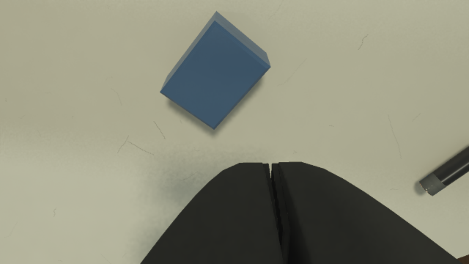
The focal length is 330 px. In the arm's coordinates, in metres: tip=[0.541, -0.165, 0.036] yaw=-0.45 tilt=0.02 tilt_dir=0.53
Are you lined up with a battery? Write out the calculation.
Battery: pixel (446, 173)
Spot straight below the gripper: (254, 87)
Offset right in the image ~ 0.107 m
Offset up in the image ~ -0.049 m
Image right, in the arm's axes = (cos(yaw), sin(yaw)) = (cos(-0.45), sin(-0.45)) = (0.900, -0.435)
Image up, in the arm's axes = (-sin(yaw), cos(yaw)) = (0.435, 0.900)
Move = offset right * image right + offset up * image up = 0.107 * (0.900, -0.435) + (-0.049) * (0.435, 0.900) = (0.075, -0.091) m
Goal = tip + move = (0.541, -0.165) + (0.075, -0.091) = (0.616, -0.256) m
Length of the move = sqrt(0.075**2 + (-0.091)**2) = 0.118 m
Lined up (within 0.02 m)? 0.118 >= 0.02, so no
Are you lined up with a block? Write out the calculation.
Block: pixel (215, 72)
Spot straight below the gripper: (254, 87)
Offset right in the image ~ -0.017 m
Offset up in the image ~ 0.016 m
Image right, in the arm's axes = (cos(yaw), sin(yaw)) = (cos(-0.45), sin(-0.45)) = (0.900, -0.435)
Image up, in the arm's axes = (-sin(yaw), cos(yaw)) = (0.435, 0.900)
Move = offset right * image right + offset up * image up = -0.017 * (0.900, -0.435) + 0.016 * (0.435, 0.900) = (-0.008, 0.022) m
Goal = tip + move = (0.541, -0.165) + (-0.008, 0.022) = (0.533, -0.143) m
Length of the move = sqrt((-0.008)**2 + 0.022**2) = 0.023 m
Lined up (within 0.02 m)? 0.023 >= 0.02, so no
